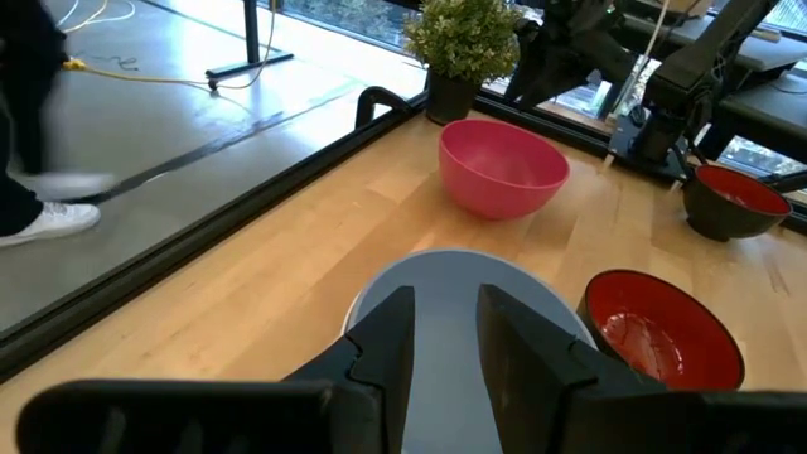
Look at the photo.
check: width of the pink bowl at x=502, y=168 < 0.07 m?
nope
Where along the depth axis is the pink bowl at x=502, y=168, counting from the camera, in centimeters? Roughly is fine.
The pink bowl at x=502, y=168 sits about 52 cm away.
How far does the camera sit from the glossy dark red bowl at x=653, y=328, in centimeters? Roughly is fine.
Approximately 34 cm.
